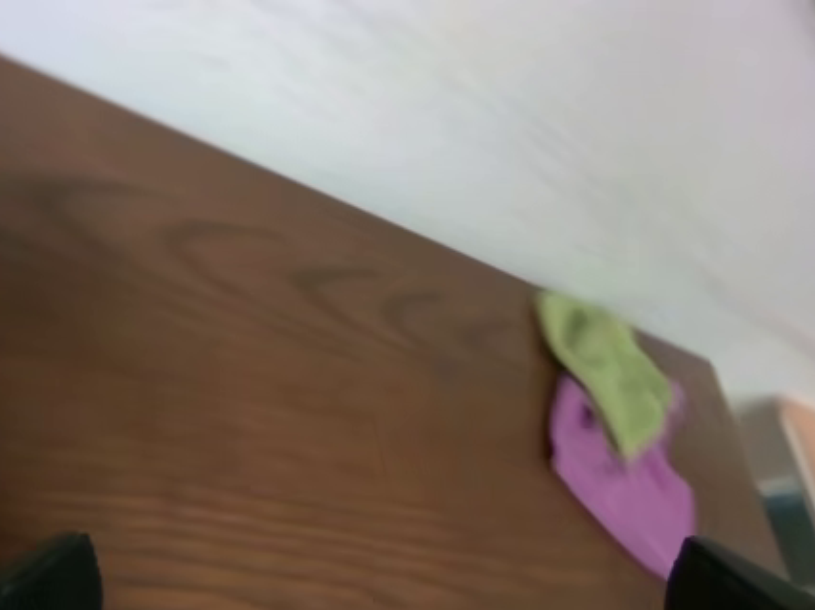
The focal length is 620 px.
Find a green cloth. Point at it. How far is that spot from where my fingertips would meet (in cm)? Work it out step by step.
Where the fingertips would meet: at (372, 565), depth ≈ 9.5 cm
Green cloth: at (592, 341), depth ≈ 72.9 cm
Ahead = object depth − fingertip depth = 72.9 − 9.5 = 63.4 cm
Right of the fingertips ≈ 25.2 cm
Down from the fingertips ≈ -3.9 cm
Total distance = √(ahead² + right² + down²) = √(63.4² + 25.2² + (-3.9)²) = 68.3 cm
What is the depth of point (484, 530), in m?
0.535
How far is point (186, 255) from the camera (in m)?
0.441
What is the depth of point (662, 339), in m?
0.974
